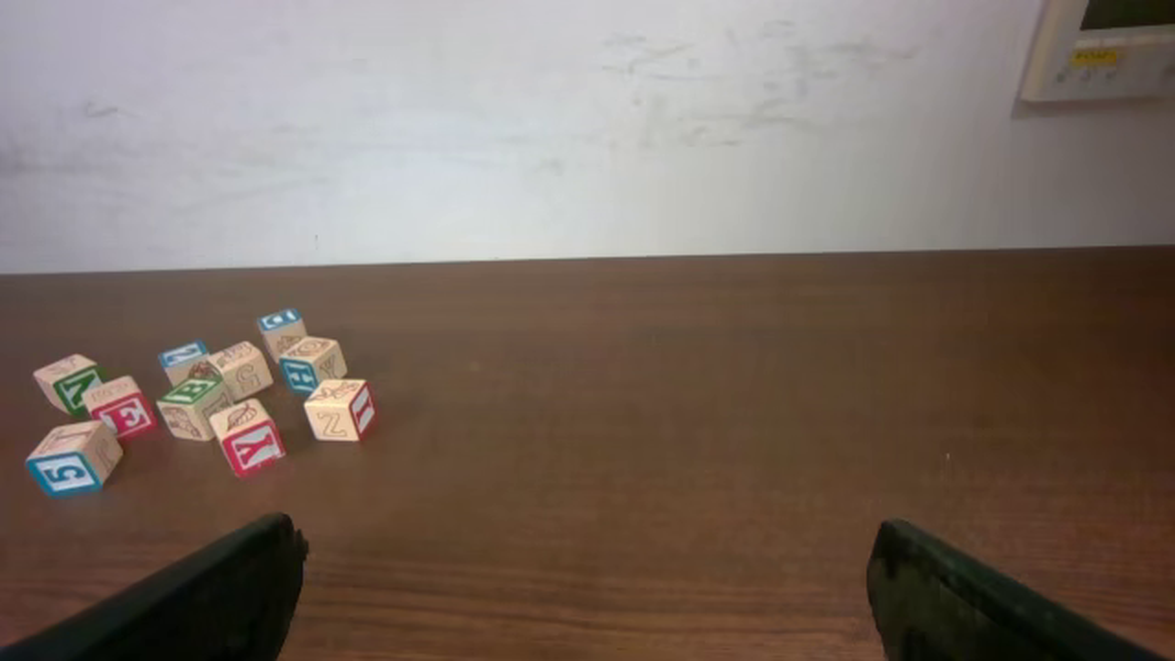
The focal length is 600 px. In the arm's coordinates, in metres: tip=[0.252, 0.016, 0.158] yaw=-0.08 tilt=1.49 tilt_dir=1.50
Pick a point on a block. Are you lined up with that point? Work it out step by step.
Block: pixel (76, 458)
Spot straight below the gripper: below the image
Gap right in the image ≈ -0.314 m
Gap up in the image ≈ 0.202 m
Image right, in the arm's axes = (cos(yaw), sin(yaw)) = (cos(-0.08), sin(-0.08)) = (0.997, -0.080)
Image up, in the arm's axes = (-sin(yaw), cos(yaw)) = (0.080, 0.997)
Move = gap right × image right + gap up × image up = -0.314 × (0.997, -0.080) + 0.202 × (0.080, 0.997) = (-0.297, 0.227) m
New position = tip + move = (0.252, 0.016) + (-0.297, 0.227) = (-0.045, 0.243) m
Distance to move = √((-0.297)² + 0.227²) = 0.374 m
Lined up (within 0.02 m)? 0.374 ≥ 0.02, so no
